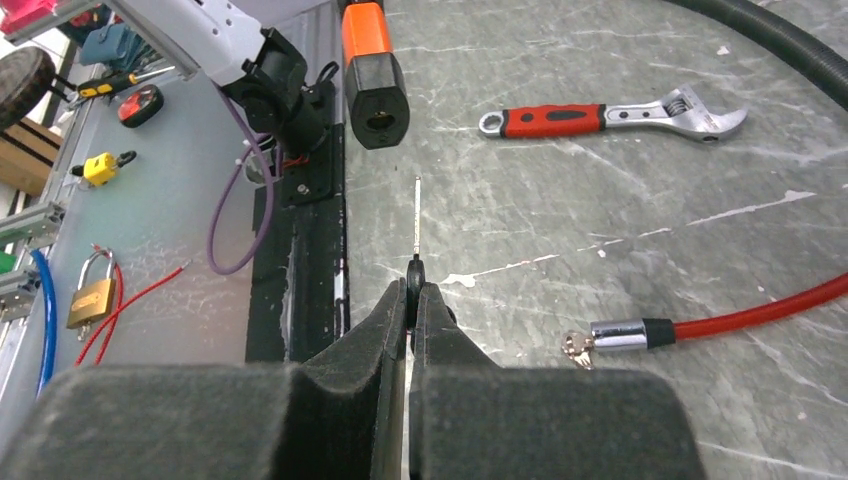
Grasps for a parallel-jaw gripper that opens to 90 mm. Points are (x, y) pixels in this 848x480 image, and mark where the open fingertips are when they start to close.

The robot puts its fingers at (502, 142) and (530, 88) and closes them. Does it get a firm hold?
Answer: No

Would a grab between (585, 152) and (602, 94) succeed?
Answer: Yes

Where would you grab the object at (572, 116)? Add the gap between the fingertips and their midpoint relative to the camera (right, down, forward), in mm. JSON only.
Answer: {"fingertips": [[597, 146], [606, 99]], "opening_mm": 61, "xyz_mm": [178, -121, 451]}

